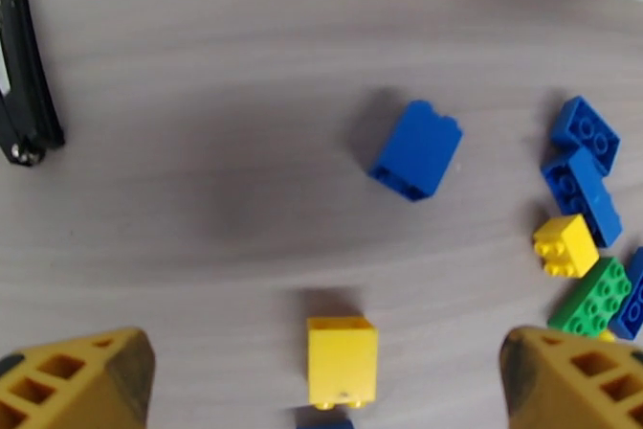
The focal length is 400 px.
### If you pull the black stapler toward the centre of the photo, on which side of it are you, right or left?
Right

### To push the black stapler away from the yellow brick seen at 341,362, should I put my hand on the left or right side of the black stapler, as seen from the camera?
Right

### Ranking the objects by how close they appear to the image's bottom edge, closest first, does the black stapler rank above the yellow brick seen at 341,362?
No

